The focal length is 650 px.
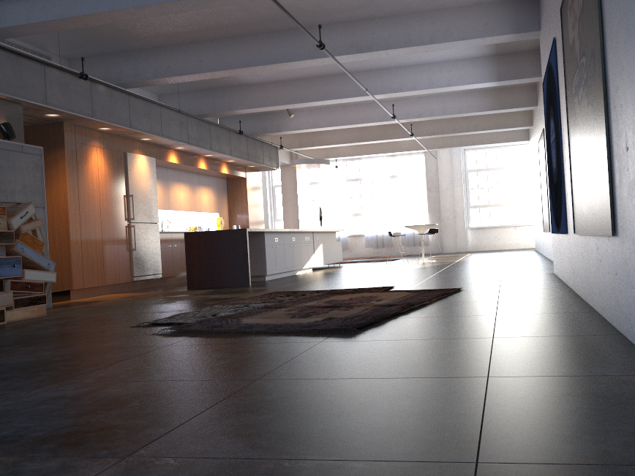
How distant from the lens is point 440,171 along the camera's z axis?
2339cm

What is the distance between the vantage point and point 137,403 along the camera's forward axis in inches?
113

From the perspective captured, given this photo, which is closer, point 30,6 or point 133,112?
point 30,6

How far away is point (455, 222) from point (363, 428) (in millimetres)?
21754

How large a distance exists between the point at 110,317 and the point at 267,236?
5.47m

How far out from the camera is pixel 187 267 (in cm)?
1123

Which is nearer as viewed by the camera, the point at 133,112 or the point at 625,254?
the point at 625,254

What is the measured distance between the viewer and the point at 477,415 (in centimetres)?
226

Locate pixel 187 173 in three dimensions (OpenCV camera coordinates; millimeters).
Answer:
(-2949, -1467, 14986)

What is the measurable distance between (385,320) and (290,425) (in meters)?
2.85

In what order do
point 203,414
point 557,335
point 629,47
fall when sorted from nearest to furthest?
point 203,414, point 629,47, point 557,335

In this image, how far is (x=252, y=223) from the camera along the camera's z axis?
17020 mm

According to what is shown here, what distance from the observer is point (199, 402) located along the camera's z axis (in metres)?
2.79

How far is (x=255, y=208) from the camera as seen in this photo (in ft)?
56.8

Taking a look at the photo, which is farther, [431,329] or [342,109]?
[342,109]

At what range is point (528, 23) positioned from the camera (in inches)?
356

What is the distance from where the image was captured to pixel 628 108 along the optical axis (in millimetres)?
3145

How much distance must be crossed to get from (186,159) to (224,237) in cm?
346

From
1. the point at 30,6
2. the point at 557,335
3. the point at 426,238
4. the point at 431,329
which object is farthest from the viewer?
the point at 426,238

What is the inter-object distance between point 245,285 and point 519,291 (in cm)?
533

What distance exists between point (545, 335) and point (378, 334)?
110 cm

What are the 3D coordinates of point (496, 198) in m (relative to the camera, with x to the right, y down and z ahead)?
(6.51, -1.44, 23.23)

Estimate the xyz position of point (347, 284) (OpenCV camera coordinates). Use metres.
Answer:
(0.45, 0.69, 9.58)
